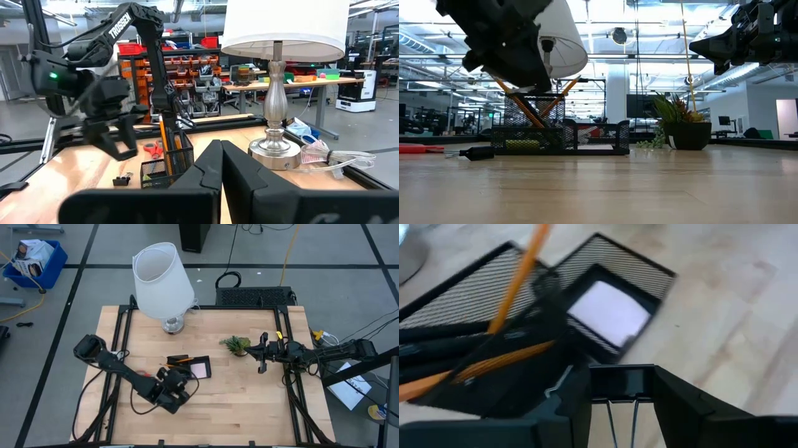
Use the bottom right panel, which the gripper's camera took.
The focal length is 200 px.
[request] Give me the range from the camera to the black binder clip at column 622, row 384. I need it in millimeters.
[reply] 102 mm
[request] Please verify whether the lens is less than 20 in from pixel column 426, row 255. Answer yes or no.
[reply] yes
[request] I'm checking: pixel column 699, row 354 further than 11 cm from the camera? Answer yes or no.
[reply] yes
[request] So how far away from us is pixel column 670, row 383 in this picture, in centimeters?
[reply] 8.0 cm
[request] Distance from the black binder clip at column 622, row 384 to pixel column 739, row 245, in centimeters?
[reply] 32.6 cm
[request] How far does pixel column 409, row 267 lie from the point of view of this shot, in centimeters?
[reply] 24.3 cm
